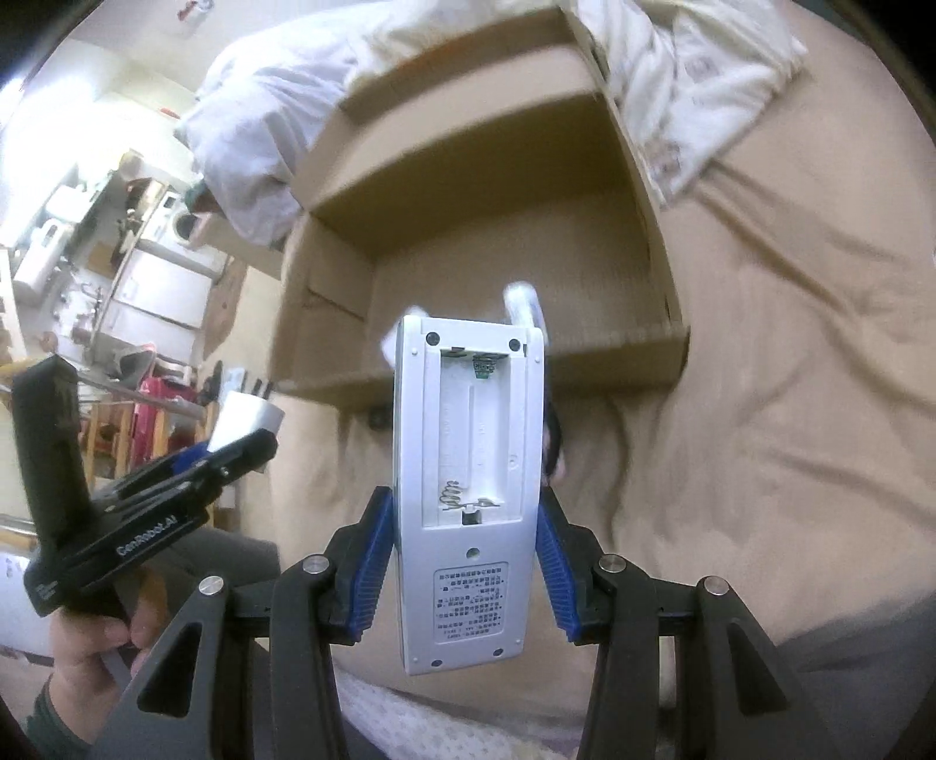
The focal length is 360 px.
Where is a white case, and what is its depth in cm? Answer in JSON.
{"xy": [469, 381], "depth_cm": 10.8}
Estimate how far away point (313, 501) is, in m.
0.336
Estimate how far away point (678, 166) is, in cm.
21.0
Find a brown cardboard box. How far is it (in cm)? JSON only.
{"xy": [482, 167], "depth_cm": 24.0}
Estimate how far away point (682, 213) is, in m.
0.218
